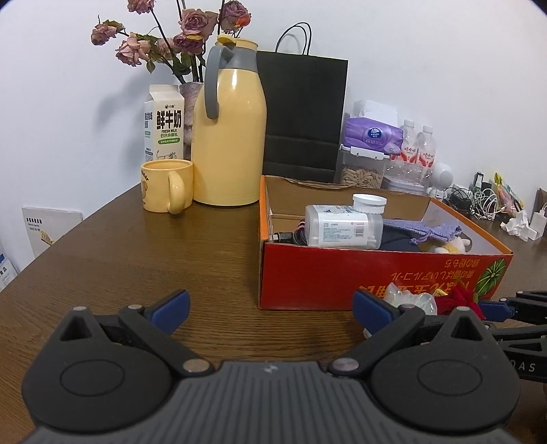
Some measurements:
**distance camera the yellow mug
In centimetres, please. Return JSON.**
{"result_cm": 38.1}

**Can the camera see the black paper bag right now? Return JSON.**
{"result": true}

**How far away from the viewer does the milk carton sit, in centimetres? Return JSON.**
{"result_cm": 46.3}

**please estimate depth for the open red cardboard box seen at (342,270)
In centimetres, please. Return JSON.**
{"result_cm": 20.3}

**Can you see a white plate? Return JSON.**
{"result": false}

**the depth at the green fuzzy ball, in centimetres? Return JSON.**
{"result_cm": null}

